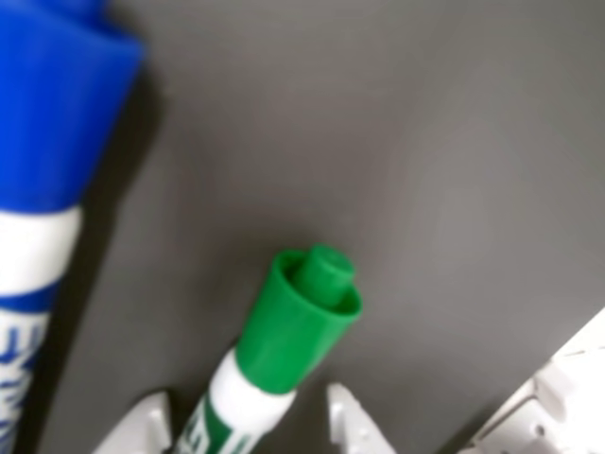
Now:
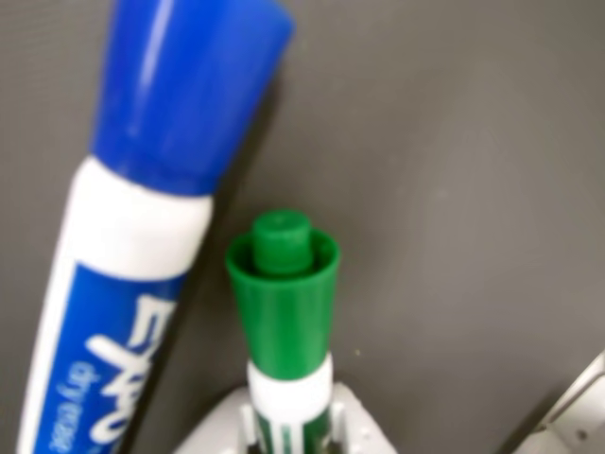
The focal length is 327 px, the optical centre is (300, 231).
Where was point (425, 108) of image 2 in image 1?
[321, 126]
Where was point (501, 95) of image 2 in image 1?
[405, 116]
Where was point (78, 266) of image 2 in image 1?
out of view
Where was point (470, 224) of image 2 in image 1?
[376, 248]
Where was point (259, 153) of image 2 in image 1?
[128, 165]
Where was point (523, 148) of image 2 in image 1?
[430, 173]
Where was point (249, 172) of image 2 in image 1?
[117, 185]
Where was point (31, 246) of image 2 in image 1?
out of view
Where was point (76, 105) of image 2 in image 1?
out of view
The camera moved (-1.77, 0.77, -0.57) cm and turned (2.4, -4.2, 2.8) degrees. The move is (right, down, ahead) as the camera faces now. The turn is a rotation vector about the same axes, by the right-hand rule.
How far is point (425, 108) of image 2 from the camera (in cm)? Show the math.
In image 1: (321, 126)
Lens distortion: small
With the camera's turn undone = (321, 126) rotated by (-2.4, 4.2, -2.8) degrees = (340, 139)
Parallax in x = 340 - 425 = -85 px
Pixels from centre = 340 - 300 = 40 px
Depth = (focal length * move right - pixels from centre * move ahead) / parallax = (327 * (-1.77) - 40 * (-0.57)) / (-85) = (-578.79 - (-22.8)) / (-85) = -555.99 / (-85) = 6.5 cm
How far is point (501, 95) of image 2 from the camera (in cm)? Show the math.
In image 1: (405, 116)
Lens distortion: small
With the camera's turn undone = (405, 116) rotated by (-2.4, 4.2, -2.8) degrees = (425, 123)
Parallax in x = 425 - 501 = -76 px
Pixels from centre = 425 - 300 = 125 px
Depth = (focal length * move right - pixels from centre * move ahead) / parallax = (327 * (-1.77) - 125 * (-0.57)) / (-76) = (-578.79 - (-71.25)) / (-76) = -507.54 / (-76) = 6.7 cm
